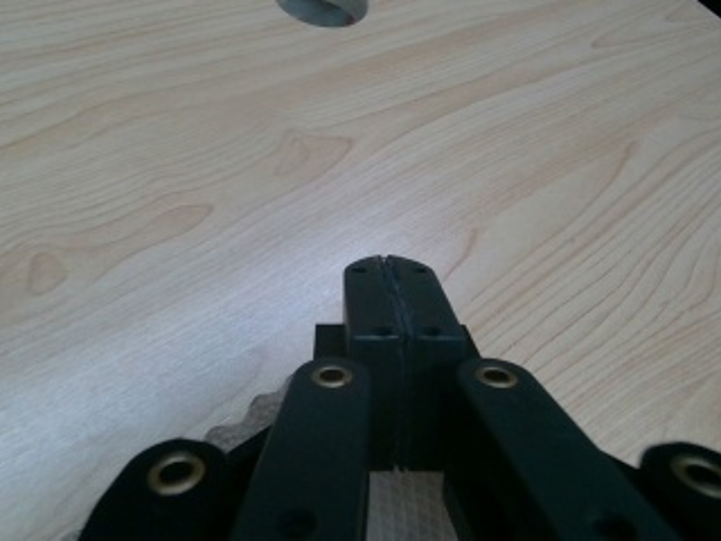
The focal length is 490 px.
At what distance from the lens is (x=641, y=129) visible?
255 mm

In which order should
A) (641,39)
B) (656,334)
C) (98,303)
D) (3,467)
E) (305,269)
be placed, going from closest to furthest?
(3,467) → (98,303) → (305,269) → (656,334) → (641,39)

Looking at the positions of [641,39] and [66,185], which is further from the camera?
[641,39]

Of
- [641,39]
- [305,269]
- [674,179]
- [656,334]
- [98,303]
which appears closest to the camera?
[98,303]

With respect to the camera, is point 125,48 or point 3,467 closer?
point 3,467

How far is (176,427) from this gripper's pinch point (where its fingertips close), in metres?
0.072

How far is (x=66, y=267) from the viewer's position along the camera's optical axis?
153 mm

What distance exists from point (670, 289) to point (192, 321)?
0.188 metres

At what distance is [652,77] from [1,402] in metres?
0.337

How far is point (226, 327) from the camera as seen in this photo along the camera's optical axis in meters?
0.156

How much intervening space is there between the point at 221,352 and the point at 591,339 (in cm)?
13.3

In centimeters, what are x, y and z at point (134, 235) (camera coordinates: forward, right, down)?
(16.4, -7.8, -1.2)

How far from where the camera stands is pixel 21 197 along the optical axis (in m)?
0.161

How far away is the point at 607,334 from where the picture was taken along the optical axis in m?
0.188

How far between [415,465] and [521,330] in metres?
0.109

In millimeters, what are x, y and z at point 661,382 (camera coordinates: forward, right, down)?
(183, 109, 41)

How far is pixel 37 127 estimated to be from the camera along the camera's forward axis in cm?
17.6

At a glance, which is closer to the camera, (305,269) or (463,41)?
(305,269)

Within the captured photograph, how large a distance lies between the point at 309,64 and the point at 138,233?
0.116 m

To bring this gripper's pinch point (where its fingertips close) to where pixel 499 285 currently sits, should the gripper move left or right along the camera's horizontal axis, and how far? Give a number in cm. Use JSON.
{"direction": "right", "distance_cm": 4.8}

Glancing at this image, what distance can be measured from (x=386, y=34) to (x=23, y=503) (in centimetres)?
24.2

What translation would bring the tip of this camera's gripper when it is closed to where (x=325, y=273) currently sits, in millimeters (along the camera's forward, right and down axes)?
(60, -16, -6)

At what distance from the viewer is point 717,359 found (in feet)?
0.637

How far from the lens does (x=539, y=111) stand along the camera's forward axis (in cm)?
24.5

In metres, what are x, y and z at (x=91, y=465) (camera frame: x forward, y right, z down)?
(0.129, -0.073, 0.053)

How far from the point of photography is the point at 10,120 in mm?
175

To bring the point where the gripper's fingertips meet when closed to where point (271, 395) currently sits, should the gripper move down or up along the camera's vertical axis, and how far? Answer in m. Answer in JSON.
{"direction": "down", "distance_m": 0.030}
